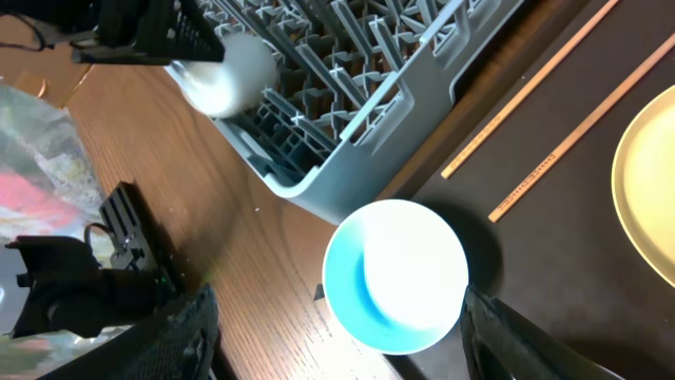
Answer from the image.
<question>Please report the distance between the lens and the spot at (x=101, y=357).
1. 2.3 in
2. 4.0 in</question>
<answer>1.</answer>
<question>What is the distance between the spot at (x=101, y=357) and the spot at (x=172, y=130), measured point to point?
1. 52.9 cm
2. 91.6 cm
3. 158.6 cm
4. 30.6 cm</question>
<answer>1.</answer>
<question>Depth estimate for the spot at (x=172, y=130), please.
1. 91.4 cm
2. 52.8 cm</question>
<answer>2.</answer>
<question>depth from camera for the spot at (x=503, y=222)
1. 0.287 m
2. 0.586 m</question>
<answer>1.</answer>
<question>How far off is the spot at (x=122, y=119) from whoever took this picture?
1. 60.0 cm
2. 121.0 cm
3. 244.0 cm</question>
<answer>1.</answer>
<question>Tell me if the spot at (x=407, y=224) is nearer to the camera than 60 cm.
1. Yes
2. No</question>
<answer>1.</answer>
